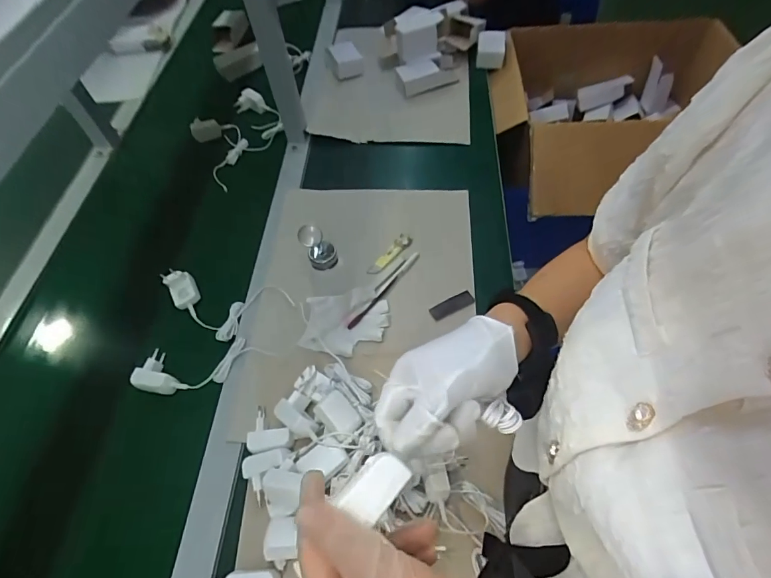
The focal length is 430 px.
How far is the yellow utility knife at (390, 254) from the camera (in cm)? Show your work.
Opposite edges: (370, 274), (409, 235)
Physical span across the line of sight ≈ 9.6 cm
Apparent span = √((409 - 370)² + (274 - 235)²) = 55 px
Distance from the camera = focal length · physical span / apparent span = 430 · 9.6 / 55 = 75.1 cm
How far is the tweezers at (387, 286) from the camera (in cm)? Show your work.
Opposite edges: (415, 253), (347, 329)
Physical span across the line of sight ≈ 16.9 cm
Apparent span = √((415 - 347)² + (329 - 253)²) = 102 px
Distance from the camera = focal length · physical span / apparent span = 430 · 16.9 / 102 = 71.2 cm
